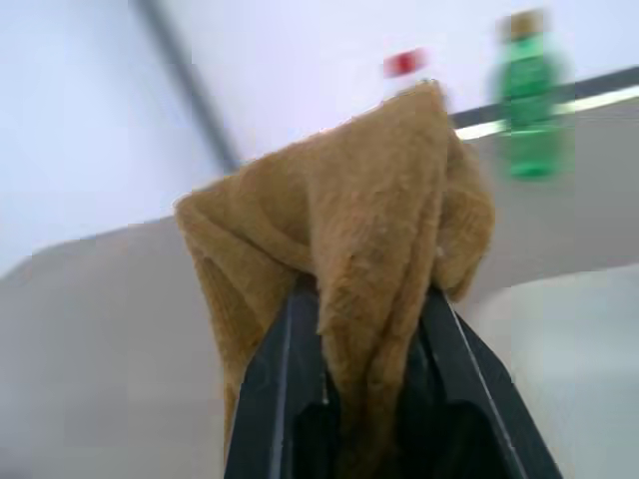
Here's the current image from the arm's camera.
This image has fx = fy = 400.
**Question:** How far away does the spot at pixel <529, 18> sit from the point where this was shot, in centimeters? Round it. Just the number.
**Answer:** 34

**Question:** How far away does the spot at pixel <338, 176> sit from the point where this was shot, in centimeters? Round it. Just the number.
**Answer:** 8

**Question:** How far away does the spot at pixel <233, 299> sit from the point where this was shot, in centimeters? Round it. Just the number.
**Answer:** 10

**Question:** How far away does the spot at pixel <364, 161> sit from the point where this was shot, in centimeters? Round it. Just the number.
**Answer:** 7

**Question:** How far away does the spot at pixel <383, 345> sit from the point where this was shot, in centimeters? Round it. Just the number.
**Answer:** 6

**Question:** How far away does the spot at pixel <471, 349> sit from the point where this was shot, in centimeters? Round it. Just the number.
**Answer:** 6

